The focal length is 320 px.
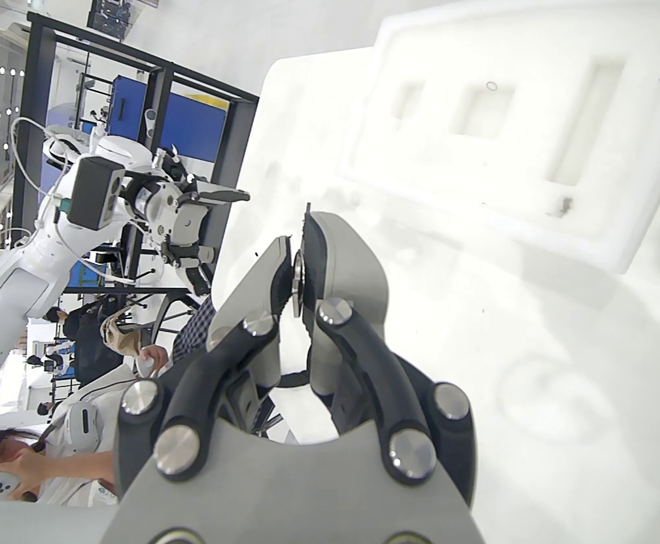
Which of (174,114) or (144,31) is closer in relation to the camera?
(174,114)

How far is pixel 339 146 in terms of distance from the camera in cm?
46.6

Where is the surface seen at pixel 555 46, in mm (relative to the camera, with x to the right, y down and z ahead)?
(183, -180, 233)

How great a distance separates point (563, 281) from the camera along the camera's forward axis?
267 mm

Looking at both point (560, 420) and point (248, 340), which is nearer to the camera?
point (248, 340)

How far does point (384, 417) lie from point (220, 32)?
3671mm

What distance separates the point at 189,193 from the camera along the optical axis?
0.33 meters

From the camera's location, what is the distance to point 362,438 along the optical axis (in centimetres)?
6.6

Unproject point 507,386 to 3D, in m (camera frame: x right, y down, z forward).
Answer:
(0.159, 0.103, 0.299)

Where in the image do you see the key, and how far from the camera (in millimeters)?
(296, 280), 114 millimeters

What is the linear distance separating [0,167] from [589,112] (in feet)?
23.81

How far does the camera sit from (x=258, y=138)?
2.207 ft

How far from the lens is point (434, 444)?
6.9cm

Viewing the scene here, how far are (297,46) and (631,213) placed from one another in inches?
77.56

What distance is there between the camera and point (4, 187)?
4.48 meters

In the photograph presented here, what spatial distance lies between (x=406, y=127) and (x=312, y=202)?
0.22m

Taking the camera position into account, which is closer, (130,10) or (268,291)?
(268,291)

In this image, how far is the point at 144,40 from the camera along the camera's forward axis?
4621 millimetres
